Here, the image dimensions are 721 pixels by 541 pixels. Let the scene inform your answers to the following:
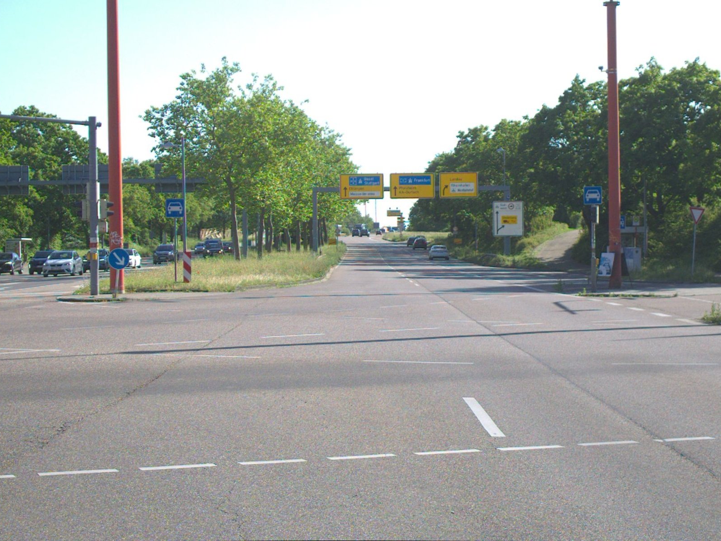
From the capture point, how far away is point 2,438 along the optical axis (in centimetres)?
1244

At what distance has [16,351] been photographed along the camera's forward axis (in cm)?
2181

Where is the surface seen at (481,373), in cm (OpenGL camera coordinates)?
(146, -123, -1864)

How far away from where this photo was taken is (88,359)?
20.2 m

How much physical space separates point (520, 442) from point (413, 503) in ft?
10.2

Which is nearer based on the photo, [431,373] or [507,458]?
[507,458]

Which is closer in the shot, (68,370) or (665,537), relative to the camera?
(665,537)

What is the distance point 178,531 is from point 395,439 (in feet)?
13.2

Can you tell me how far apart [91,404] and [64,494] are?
5.30m

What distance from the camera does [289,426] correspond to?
520 inches

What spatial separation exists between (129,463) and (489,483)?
2.66 m

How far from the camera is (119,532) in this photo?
8492 millimetres

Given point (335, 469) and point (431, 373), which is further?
point (431, 373)

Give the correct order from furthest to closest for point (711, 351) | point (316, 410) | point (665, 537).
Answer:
1. point (711, 351)
2. point (316, 410)
3. point (665, 537)

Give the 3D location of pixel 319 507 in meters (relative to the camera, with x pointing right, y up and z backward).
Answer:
(-0.25, -1.43, -9.36)

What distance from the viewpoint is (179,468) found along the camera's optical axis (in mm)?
10798

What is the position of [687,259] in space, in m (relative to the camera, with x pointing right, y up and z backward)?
(16.73, 0.59, -79.28)

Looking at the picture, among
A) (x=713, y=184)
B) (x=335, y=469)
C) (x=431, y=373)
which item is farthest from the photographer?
(x=713, y=184)

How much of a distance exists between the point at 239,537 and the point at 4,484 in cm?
245

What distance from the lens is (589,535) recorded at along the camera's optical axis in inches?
331

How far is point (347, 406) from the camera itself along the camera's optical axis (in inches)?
581

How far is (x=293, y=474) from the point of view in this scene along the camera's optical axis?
10.6 m

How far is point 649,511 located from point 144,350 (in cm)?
1390
